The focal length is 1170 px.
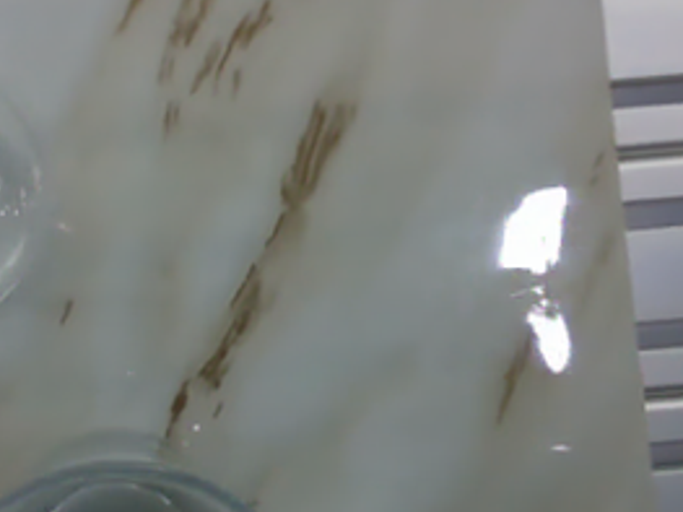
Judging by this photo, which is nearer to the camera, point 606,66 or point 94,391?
point 94,391

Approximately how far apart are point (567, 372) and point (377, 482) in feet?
0.24

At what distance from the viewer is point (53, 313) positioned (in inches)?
14.45

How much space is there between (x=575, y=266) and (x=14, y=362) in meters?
0.19

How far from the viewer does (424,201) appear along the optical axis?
0.39 metres

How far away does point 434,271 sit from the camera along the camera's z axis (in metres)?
0.39

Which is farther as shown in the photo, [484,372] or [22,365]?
[484,372]

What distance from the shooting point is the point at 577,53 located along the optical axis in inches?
15.82

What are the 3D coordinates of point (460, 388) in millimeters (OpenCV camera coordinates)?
(39, 44, 393)

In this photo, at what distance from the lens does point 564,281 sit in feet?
1.31

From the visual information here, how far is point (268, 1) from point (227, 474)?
154mm

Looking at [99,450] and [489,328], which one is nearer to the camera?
[99,450]

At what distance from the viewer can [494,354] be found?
395 mm

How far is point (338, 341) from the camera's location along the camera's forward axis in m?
0.39

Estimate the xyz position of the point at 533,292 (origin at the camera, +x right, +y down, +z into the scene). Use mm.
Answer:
(62, 12, 398)

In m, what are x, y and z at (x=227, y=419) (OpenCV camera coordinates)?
(-0.037, 0.053, 0.378)

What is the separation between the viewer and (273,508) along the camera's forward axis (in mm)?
380

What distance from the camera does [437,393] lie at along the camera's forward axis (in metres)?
0.39

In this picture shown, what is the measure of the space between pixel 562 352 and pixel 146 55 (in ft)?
0.55

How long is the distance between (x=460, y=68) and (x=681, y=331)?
11.4 centimetres

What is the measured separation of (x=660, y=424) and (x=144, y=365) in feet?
0.57
